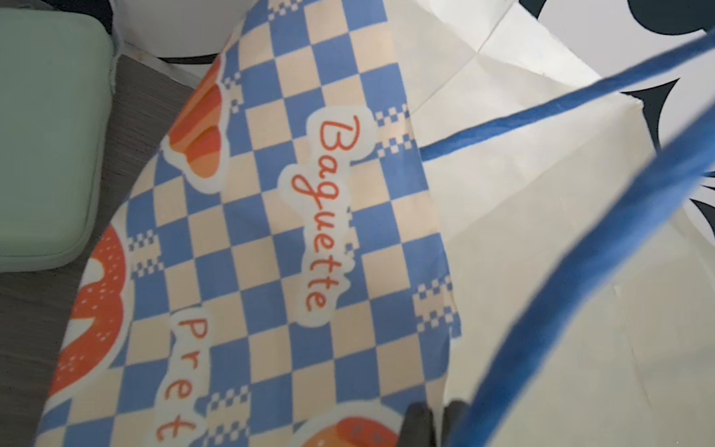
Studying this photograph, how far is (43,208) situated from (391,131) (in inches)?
9.35

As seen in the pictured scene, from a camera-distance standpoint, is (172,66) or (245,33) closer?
(245,33)

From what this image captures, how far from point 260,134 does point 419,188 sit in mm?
50

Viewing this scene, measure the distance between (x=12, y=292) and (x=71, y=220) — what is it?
4.9 centimetres

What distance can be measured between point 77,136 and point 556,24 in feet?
1.18

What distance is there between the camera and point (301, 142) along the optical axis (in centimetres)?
13.6

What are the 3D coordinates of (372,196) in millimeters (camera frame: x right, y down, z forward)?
(5, -8, 132)

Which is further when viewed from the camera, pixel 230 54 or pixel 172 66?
pixel 172 66

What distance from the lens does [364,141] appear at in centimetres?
13.2

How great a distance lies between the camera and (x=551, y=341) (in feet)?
0.22

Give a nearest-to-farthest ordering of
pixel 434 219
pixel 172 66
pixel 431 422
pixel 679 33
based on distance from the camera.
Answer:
1. pixel 431 422
2. pixel 434 219
3. pixel 679 33
4. pixel 172 66

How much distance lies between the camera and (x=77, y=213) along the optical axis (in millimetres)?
293

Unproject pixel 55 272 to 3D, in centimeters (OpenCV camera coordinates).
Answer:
(-17.7, 2.5, 31.0)

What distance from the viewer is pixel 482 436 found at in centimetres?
7.3

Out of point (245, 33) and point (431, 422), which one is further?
point (245, 33)

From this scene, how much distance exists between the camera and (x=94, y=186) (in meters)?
0.31

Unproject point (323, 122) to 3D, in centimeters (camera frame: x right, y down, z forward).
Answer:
(-0.9, -2.9, 13.4)

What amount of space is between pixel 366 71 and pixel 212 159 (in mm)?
52

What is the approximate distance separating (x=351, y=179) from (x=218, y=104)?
46 mm

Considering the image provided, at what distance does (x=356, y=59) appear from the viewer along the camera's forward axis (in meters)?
0.13

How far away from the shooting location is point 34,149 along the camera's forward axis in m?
0.29

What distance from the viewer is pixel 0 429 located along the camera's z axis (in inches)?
10.74

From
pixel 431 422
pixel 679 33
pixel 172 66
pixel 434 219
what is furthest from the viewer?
pixel 172 66
